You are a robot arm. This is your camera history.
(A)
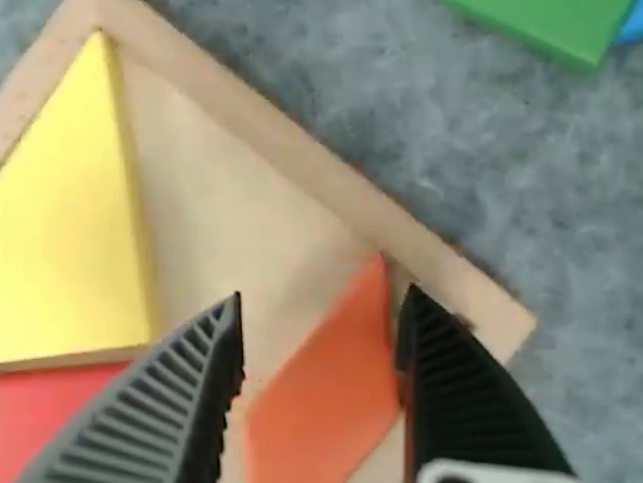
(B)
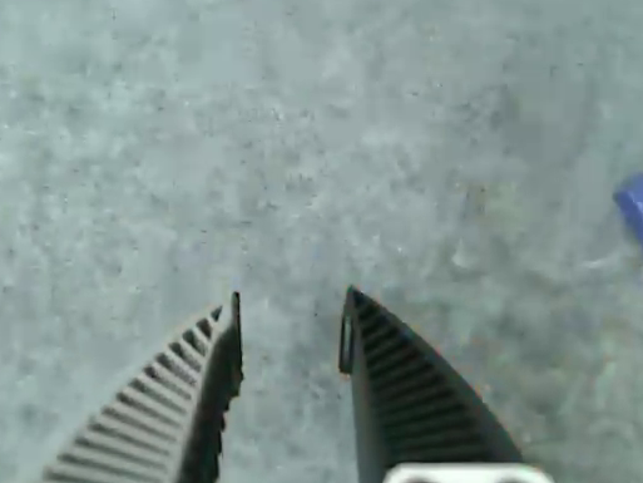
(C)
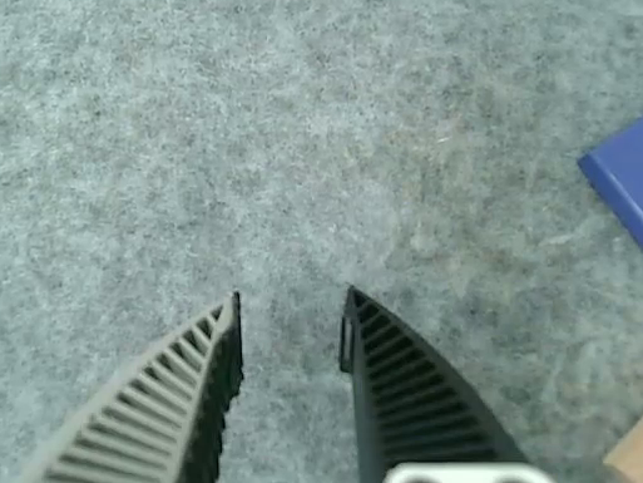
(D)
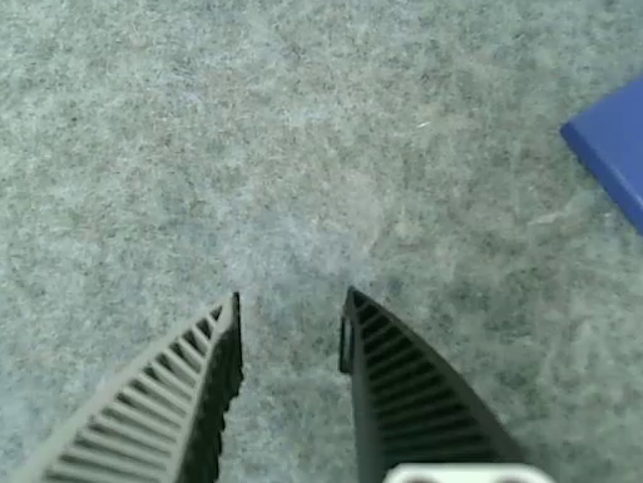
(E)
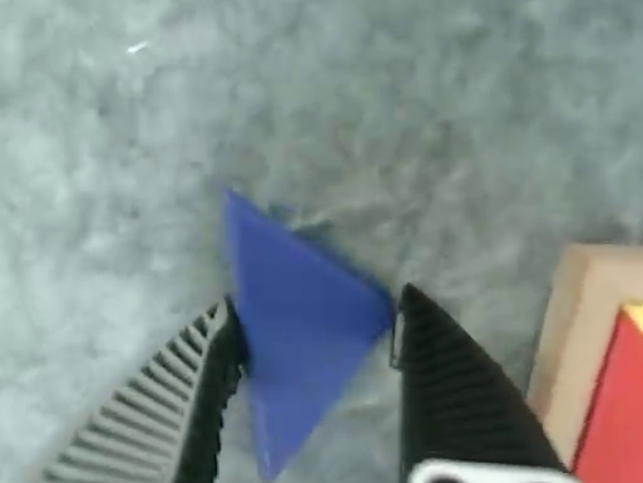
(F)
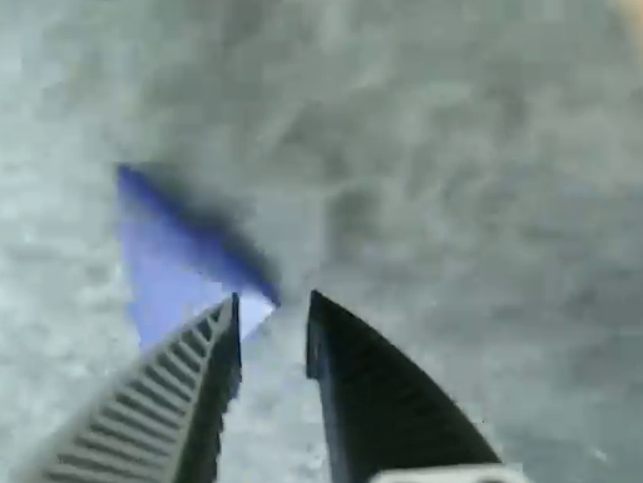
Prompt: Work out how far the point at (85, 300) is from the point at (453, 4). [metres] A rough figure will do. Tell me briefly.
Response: About 0.10 metres apart.

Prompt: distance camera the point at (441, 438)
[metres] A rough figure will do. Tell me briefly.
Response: It's 0.09 metres away.

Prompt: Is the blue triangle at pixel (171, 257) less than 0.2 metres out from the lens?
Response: yes

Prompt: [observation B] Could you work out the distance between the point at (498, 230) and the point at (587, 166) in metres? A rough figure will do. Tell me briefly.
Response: It comes to 0.03 metres.

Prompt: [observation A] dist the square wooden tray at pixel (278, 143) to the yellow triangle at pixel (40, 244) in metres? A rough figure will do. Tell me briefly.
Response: I'd say 0.06 metres.

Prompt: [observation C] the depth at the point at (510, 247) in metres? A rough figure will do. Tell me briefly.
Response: Looks like 0.16 metres.

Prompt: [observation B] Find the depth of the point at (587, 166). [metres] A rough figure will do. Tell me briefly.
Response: It's 0.18 metres away.

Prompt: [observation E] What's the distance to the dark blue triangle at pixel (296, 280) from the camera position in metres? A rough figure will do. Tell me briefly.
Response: Looks like 0.11 metres.

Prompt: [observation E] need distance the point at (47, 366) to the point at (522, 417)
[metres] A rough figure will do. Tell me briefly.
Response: Just about 0.09 metres.

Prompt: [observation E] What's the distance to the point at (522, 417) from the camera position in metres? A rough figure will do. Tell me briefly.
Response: Maybe 0.09 metres.

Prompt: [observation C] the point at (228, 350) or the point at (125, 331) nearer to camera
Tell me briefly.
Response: The point at (228, 350), it seems.

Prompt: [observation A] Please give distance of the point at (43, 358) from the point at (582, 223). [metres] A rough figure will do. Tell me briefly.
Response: Looks like 0.12 metres.

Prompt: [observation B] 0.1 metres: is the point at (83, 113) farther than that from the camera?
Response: yes

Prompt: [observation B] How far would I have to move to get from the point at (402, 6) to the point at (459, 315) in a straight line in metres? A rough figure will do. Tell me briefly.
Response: Around 0.10 metres, point to point.

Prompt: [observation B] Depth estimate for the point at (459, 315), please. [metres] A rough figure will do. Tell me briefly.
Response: The point at (459, 315) sits about 0.16 metres away.

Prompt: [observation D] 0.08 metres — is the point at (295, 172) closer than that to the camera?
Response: no

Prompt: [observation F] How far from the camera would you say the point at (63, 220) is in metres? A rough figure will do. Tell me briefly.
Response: The camera is 0.13 metres from the point at (63, 220).

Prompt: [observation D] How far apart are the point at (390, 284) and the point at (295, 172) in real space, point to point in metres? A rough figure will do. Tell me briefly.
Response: Approximately 0.04 metres.

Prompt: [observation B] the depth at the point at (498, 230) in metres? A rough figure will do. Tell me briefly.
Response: I'd estimate 0.17 metres.

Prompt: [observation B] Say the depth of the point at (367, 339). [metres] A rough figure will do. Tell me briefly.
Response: Looks like 0.11 metres.

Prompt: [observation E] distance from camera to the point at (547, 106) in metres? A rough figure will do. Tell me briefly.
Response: Approximately 0.10 metres.

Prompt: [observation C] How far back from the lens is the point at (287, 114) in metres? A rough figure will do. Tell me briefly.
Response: Somewhere near 0.17 metres.

